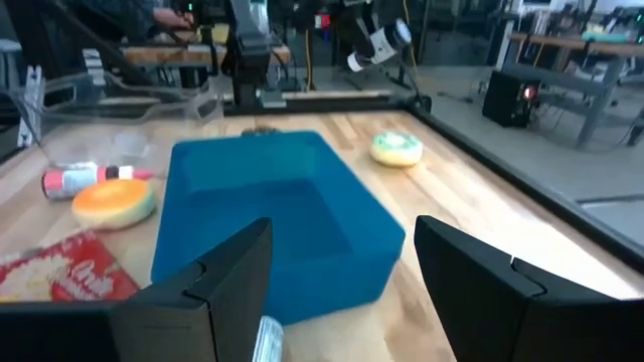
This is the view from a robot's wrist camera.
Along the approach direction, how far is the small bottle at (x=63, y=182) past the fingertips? 26.6 cm
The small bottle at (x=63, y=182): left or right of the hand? left
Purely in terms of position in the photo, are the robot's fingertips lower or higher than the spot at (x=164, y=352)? higher
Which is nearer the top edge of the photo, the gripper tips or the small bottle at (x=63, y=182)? the small bottle at (x=63, y=182)
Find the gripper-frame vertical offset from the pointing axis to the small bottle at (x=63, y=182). down 8.6 cm
